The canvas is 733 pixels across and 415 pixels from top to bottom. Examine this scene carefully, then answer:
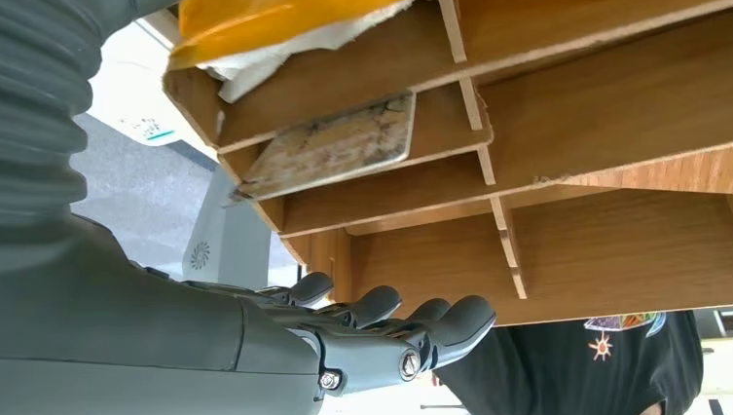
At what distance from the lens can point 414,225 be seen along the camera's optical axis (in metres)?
0.274

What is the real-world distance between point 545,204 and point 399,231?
91mm

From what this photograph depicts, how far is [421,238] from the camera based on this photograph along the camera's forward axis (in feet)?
0.885

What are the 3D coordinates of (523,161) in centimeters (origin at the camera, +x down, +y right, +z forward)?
(-1.9, 6.4, 17.0)

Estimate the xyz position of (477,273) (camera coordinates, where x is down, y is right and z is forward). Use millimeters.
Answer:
(39, 66, 247)

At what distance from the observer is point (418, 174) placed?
0.191m

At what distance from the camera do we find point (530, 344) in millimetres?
678

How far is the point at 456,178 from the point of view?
0.594 ft

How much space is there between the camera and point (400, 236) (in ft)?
0.902

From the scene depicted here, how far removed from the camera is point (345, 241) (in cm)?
27.4

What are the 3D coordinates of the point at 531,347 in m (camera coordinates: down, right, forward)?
(0.227, 0.268, 0.677)

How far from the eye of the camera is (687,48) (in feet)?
0.530

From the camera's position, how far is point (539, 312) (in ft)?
0.739
